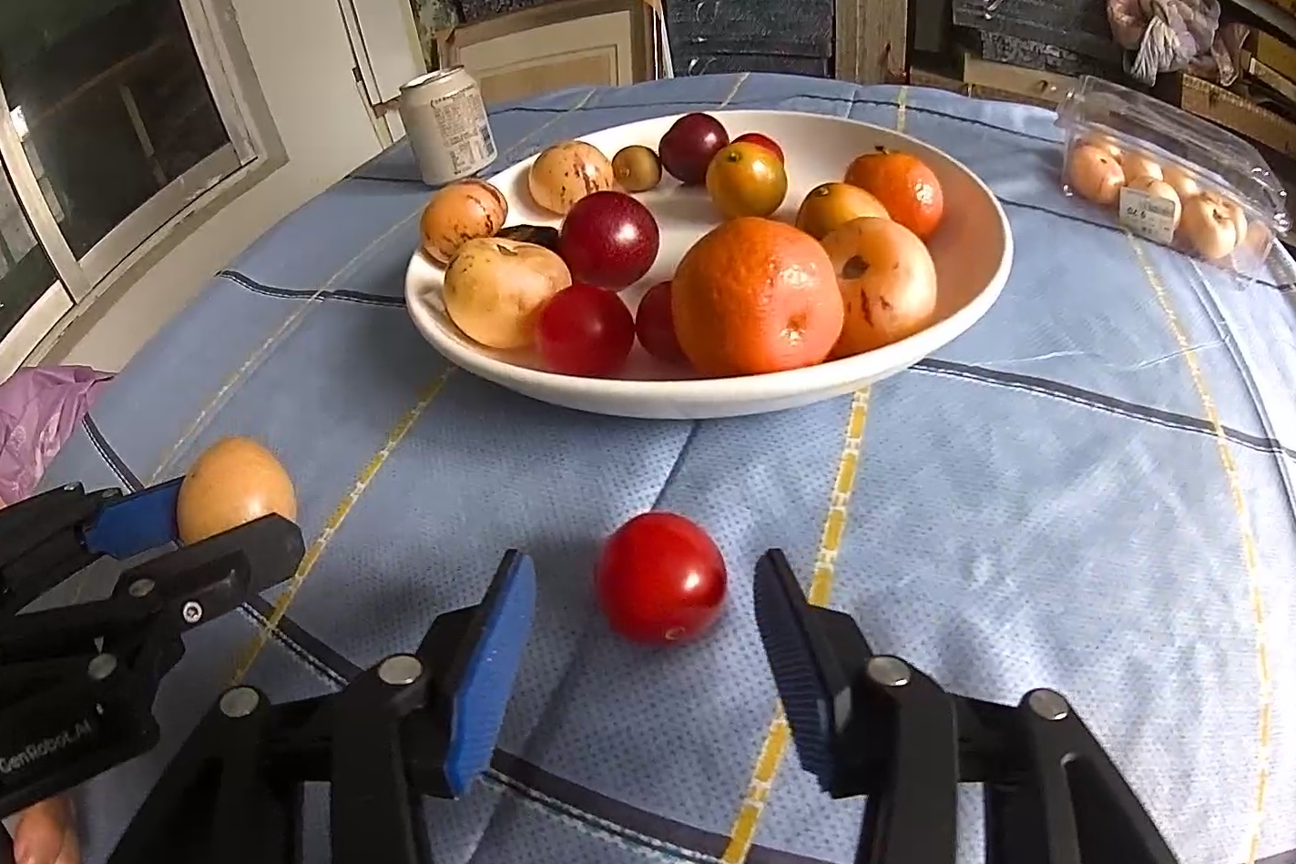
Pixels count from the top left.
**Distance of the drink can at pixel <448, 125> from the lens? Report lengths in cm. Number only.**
36.2

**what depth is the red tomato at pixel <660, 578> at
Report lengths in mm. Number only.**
118

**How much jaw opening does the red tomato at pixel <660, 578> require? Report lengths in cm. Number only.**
3.0

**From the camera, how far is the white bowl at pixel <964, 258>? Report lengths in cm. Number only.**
18.3

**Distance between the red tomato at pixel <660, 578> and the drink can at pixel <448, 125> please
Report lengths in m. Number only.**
0.387

